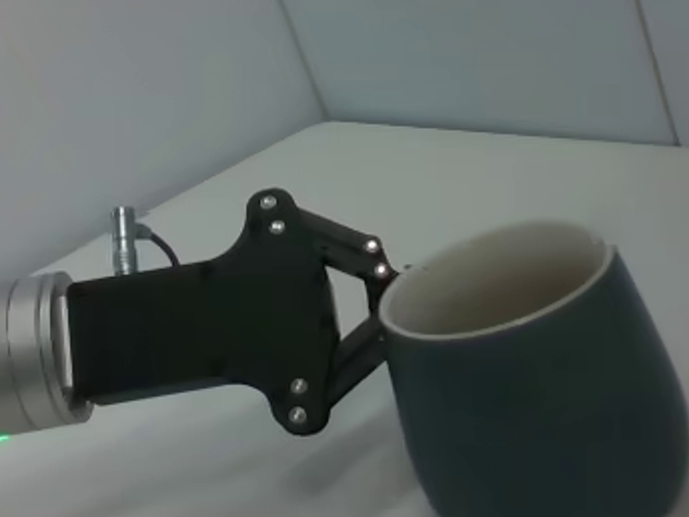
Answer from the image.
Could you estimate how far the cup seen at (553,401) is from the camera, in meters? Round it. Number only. 0.38
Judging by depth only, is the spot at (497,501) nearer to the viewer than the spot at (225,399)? yes
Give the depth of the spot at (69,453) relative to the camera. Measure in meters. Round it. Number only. 0.60
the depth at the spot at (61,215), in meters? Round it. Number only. 0.89
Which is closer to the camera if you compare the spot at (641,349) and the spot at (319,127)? spot at (641,349)
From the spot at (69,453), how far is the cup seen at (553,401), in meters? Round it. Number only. 0.31
